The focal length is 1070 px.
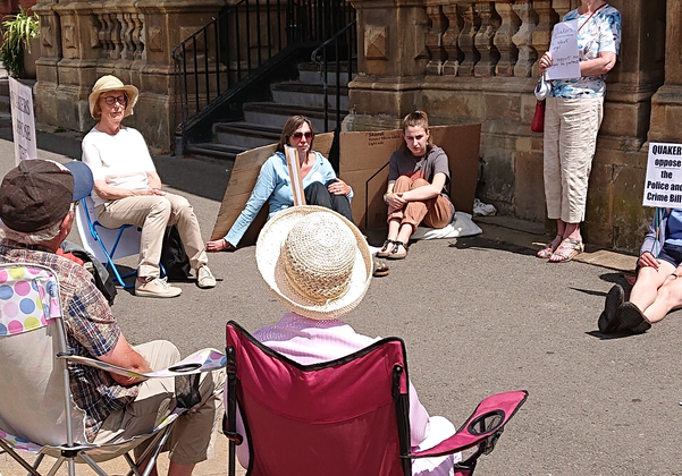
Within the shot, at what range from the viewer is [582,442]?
4.65 meters

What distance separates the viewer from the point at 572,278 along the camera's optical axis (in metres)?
7.29

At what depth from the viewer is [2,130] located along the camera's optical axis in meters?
16.3

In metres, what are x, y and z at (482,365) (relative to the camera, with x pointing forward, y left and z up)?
(5.66, -0.75, -0.67)

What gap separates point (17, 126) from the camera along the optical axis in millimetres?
6667

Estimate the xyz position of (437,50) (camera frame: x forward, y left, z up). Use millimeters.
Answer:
(9692, -879, 1711)

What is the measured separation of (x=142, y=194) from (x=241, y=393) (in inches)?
172

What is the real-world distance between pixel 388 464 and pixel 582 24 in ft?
17.4

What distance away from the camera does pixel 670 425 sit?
4821 millimetres

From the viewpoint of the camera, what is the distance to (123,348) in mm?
3542

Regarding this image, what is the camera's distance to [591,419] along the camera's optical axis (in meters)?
4.90

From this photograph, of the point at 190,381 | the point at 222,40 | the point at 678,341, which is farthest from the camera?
the point at 222,40

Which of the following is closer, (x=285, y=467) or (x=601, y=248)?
(x=285, y=467)

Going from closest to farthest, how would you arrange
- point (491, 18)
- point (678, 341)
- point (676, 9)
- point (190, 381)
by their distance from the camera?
point (190, 381), point (678, 341), point (676, 9), point (491, 18)

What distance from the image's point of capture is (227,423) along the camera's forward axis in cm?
317

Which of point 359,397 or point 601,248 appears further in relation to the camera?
point 601,248

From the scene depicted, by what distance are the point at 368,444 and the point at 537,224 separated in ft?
19.8

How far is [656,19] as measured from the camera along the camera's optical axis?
300 inches

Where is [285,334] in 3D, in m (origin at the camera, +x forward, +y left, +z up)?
(3.19, 0.17, -0.29)

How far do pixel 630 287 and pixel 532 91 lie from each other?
2321 mm

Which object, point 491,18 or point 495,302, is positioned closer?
point 495,302

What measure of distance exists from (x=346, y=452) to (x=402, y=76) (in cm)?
715

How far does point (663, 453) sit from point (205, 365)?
6.91 ft
